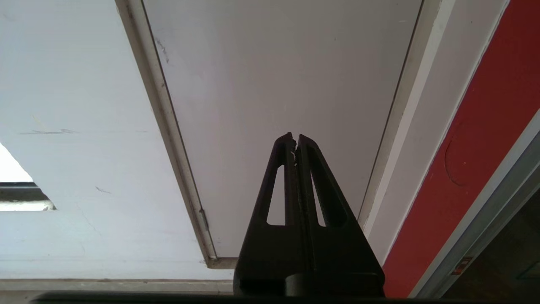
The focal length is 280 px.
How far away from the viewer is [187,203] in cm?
81.8

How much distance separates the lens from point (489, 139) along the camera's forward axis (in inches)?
19.17

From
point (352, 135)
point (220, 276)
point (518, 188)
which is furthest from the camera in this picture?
point (220, 276)

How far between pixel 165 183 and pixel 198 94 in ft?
0.943

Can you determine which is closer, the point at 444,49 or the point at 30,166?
the point at 444,49

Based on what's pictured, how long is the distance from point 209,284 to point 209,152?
0.689 meters

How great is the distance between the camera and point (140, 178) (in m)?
0.743

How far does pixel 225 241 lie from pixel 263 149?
0.447 m

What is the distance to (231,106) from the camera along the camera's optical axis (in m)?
0.625

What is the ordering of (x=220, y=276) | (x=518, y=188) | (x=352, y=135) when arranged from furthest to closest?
1. (x=220, y=276)
2. (x=352, y=135)
3. (x=518, y=188)

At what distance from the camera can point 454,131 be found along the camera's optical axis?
0.578m

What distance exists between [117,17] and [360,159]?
61.5 cm

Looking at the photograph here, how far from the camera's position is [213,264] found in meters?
1.055

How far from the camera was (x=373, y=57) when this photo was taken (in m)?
0.550

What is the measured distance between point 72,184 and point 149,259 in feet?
1.362

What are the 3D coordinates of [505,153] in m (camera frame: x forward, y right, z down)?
(0.455, 0.394, -0.002)

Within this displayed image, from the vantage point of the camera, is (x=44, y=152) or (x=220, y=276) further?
(x=220, y=276)

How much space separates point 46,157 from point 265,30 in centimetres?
64.0

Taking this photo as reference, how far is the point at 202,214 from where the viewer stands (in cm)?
88.0

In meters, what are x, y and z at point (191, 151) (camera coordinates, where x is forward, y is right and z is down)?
(0.716, -0.203, -0.007)

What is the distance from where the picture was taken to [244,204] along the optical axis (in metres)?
0.847

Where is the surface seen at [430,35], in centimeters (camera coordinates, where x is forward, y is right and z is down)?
(51.3, 30.3, -22.3)

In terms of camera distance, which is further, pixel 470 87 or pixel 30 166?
pixel 30 166
